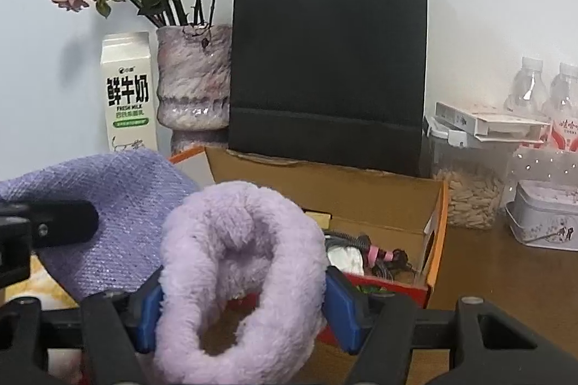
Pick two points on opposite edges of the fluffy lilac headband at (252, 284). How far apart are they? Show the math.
Real size ≈ 4.9 cm
Edge pixels: (159, 279), (324, 289)
Size in the image = sqrt((324 - 159)^2 + (289 - 279)^2) = 165 px
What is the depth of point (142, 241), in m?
0.181
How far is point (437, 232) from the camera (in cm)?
32.1
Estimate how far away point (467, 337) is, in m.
0.070
